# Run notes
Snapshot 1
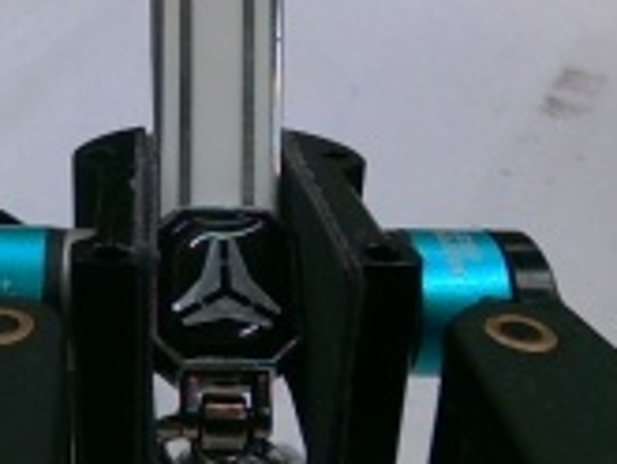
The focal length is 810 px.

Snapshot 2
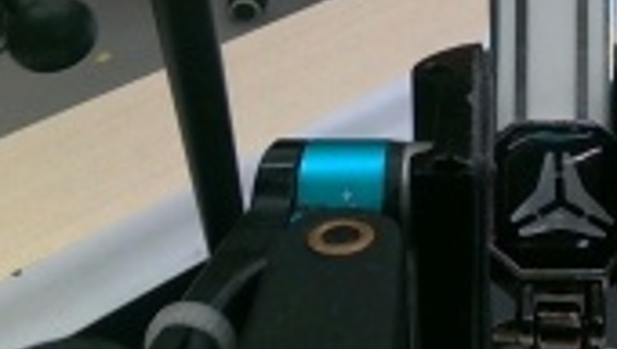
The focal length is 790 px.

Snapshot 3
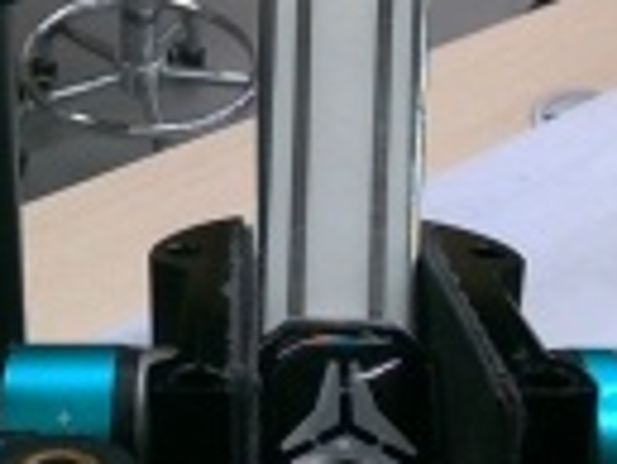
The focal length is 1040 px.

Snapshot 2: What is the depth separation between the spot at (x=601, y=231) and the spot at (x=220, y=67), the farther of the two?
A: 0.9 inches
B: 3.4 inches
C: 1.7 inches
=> B: 3.4 inches
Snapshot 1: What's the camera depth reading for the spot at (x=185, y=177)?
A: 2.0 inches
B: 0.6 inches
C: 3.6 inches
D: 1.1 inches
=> C: 3.6 inches
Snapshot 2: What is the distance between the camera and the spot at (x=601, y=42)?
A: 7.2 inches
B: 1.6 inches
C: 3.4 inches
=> C: 3.4 inches
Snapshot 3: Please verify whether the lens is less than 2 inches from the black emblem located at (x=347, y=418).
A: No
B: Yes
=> A: No
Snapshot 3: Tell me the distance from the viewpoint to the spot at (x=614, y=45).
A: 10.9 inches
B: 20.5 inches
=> B: 20.5 inches
